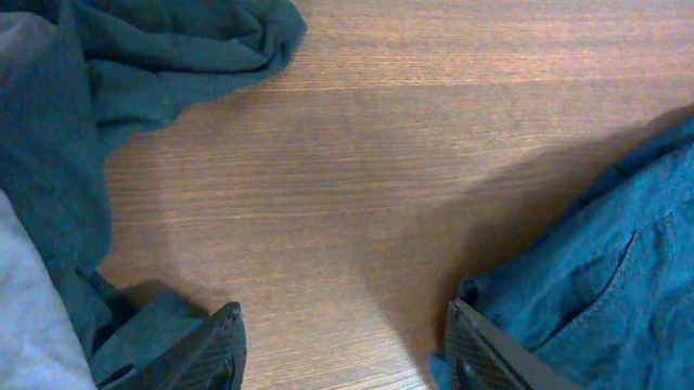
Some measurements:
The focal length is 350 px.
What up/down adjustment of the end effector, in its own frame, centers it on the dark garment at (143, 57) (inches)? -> up 2 inches
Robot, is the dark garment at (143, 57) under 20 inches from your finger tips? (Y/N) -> Y
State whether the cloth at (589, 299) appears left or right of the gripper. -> right
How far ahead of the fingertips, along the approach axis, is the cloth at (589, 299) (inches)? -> ~5 inches
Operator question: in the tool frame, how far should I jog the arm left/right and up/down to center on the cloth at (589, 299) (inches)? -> right 7 inches, down 5 inches
